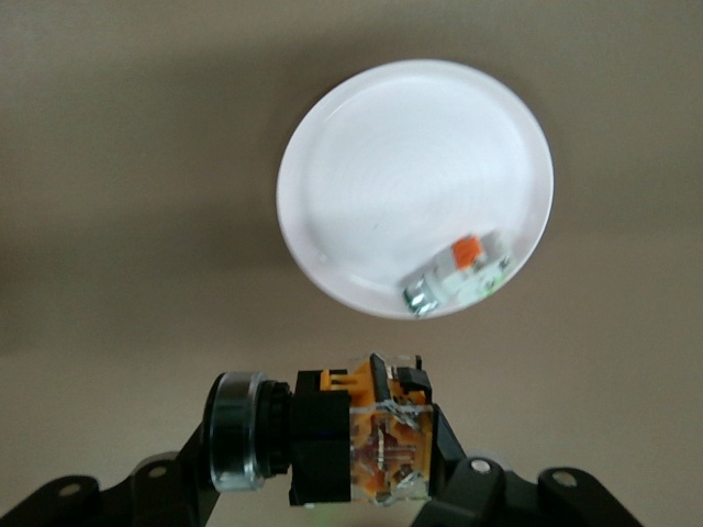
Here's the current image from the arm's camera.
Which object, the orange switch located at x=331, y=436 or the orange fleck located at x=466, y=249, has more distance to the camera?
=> orange fleck
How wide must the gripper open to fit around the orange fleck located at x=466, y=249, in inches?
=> 0.8
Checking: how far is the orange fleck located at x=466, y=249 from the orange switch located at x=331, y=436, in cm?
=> 21.3
